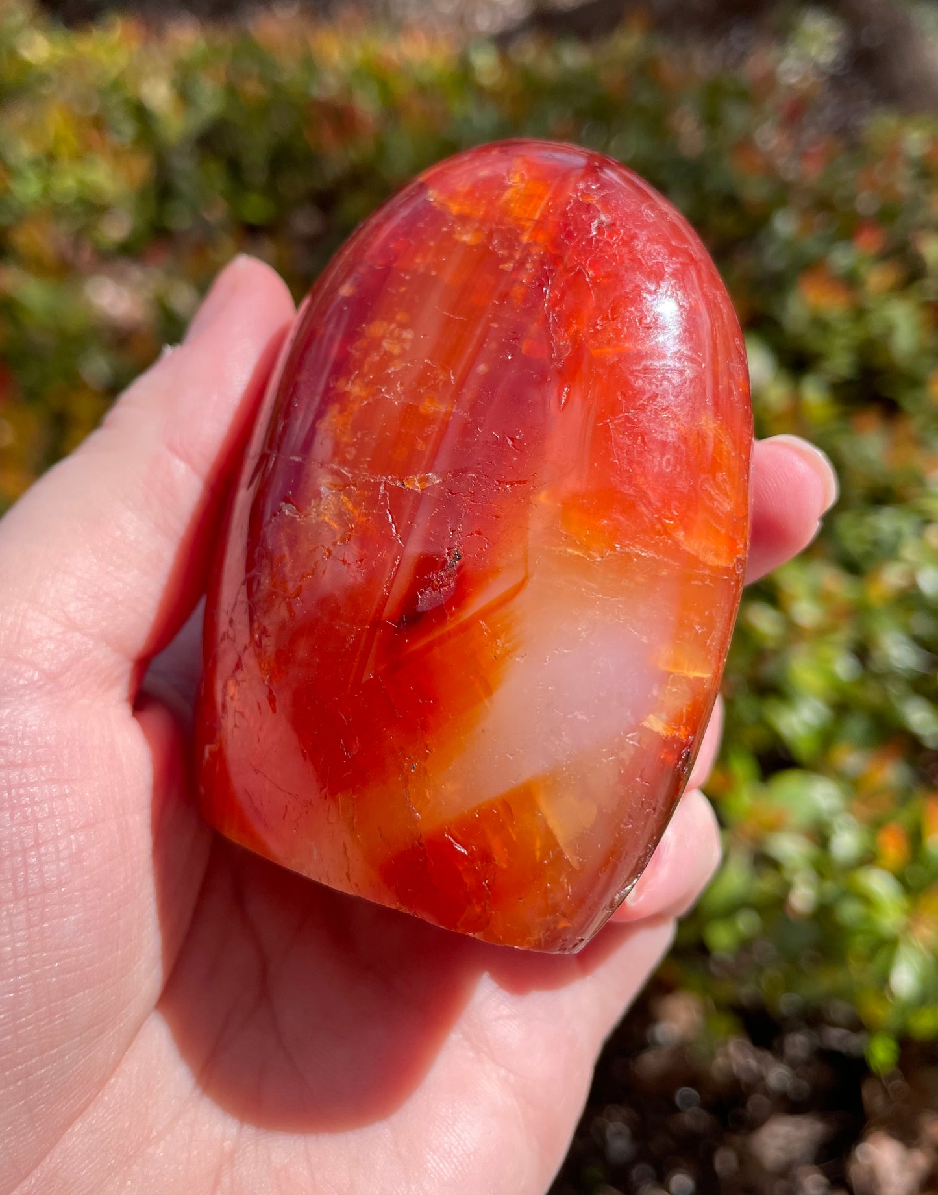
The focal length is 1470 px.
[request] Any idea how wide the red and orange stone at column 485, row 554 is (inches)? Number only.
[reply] 2.2
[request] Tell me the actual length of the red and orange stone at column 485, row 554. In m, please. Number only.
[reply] 0.087
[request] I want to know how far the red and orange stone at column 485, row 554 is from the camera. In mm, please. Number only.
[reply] 162
